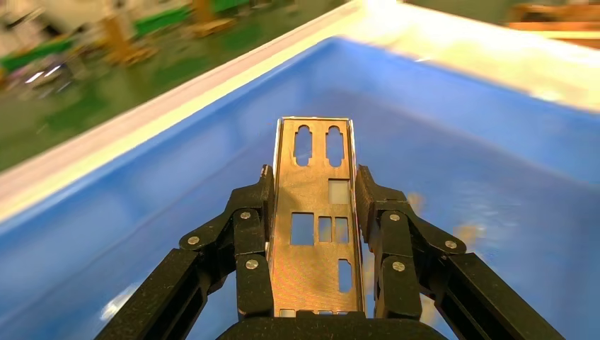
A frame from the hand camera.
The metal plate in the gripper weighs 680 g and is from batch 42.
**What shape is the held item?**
A long, flat rectangle with cutouts

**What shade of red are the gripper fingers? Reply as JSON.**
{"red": false, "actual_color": "black"}

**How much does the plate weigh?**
The plate weighs 680 g.

**How much more distant than pixel (211, 210) is pixel (428, 103)? Tell me briefly.**
Roughly 7.2 cm farther from the camera.

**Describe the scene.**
A black two-fingered gripper holds a thin metal piece above a large blue container. The area beyond the container's pale rim is blurred, with a green surface and some orange-brown objects.

